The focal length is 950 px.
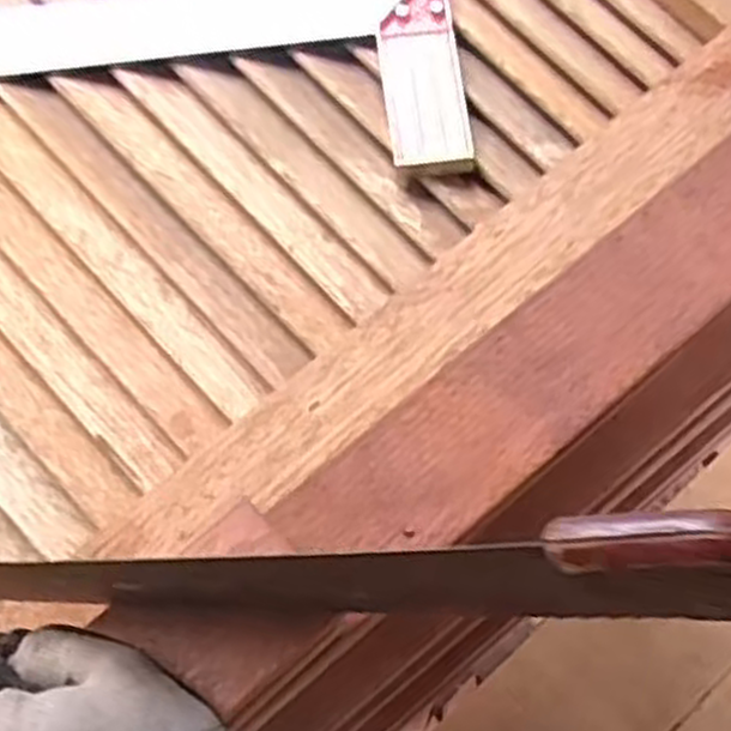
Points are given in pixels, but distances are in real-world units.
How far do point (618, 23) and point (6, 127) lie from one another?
32.3 centimetres

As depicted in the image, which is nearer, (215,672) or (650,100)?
(215,672)

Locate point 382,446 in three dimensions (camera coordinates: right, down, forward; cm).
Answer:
(0.9, 3.7, 42.6)

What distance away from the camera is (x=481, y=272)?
467 mm

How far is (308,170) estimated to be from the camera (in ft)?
1.696

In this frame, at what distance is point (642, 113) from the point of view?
49.7cm

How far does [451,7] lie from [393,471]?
0.870 feet

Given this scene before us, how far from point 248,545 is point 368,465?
0.067 m

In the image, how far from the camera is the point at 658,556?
283 mm

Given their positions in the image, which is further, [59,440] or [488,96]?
[488,96]

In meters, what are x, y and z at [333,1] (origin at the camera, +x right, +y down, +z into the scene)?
(-0.013, -0.188, 0.548)

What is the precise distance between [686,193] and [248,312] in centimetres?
21.9

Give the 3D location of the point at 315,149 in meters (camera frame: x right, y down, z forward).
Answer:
(-0.022, -0.108, 0.523)

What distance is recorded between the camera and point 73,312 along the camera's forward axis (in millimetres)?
493

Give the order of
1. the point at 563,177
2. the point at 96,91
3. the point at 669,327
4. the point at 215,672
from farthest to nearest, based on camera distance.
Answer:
the point at 96,91 → the point at 563,177 → the point at 669,327 → the point at 215,672

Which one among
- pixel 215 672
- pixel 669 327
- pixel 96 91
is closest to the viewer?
pixel 215 672

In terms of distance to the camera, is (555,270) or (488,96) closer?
(555,270)

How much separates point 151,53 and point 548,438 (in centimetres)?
29.9

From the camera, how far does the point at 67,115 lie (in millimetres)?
541

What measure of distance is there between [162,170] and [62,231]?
58 mm

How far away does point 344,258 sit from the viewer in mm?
493

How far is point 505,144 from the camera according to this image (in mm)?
513

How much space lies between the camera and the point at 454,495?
1.356 feet
